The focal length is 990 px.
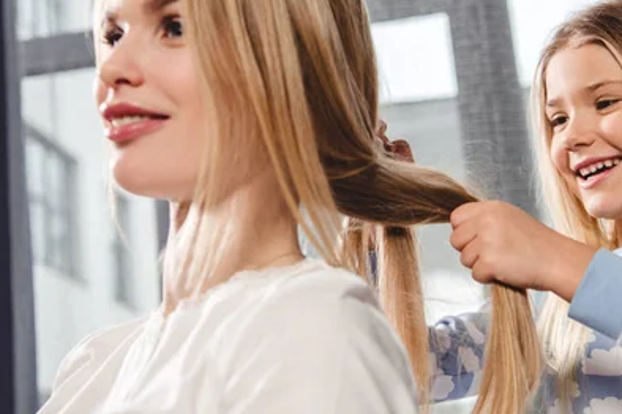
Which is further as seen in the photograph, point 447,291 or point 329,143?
point 447,291

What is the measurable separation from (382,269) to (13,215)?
0.90 metres

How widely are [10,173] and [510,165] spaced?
79 cm

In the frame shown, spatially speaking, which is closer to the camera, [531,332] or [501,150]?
[531,332]

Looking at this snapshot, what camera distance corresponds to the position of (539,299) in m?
1.40

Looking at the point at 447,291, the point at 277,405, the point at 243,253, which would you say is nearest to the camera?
the point at 277,405

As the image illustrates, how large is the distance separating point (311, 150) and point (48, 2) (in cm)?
120

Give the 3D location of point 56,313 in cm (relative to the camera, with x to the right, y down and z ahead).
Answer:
(-41, 17, 163)

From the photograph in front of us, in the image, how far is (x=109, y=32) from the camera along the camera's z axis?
0.74 m

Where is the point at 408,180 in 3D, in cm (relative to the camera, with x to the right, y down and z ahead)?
(8, -2, 79)

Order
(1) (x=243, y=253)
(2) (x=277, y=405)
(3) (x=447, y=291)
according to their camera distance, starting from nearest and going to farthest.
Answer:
(2) (x=277, y=405)
(1) (x=243, y=253)
(3) (x=447, y=291)

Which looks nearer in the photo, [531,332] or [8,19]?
[531,332]

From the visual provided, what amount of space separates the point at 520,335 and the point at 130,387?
320 mm

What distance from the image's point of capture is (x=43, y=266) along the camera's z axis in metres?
1.64

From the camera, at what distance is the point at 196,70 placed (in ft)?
2.15

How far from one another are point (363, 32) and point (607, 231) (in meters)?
0.58

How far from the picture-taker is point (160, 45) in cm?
68

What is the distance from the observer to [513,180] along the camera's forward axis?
1.48m

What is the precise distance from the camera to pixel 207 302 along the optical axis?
0.65 metres

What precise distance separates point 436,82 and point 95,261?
2.03ft

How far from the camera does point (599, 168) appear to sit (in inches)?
43.7

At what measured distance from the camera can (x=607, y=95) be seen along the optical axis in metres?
1.12

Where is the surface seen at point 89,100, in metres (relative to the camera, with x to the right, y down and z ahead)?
(-0.37, -0.18, 1.70)
